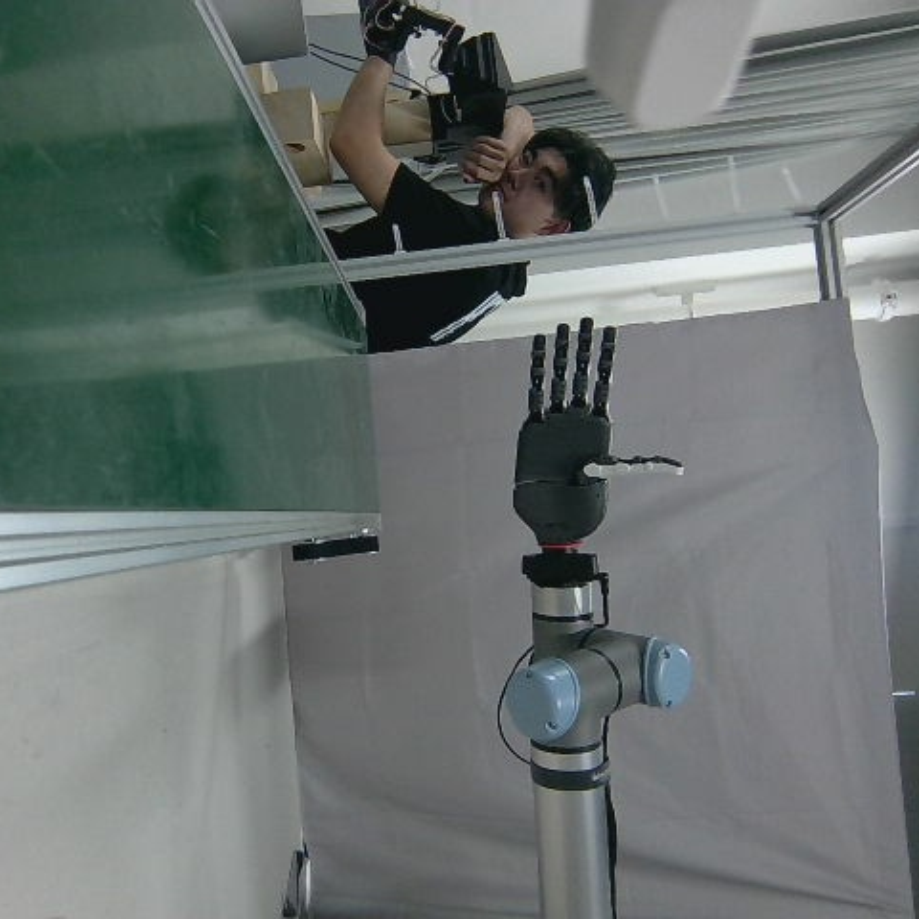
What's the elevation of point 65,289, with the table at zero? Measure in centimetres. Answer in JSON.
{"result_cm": 0.0}

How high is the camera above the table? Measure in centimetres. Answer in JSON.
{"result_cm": 10.6}

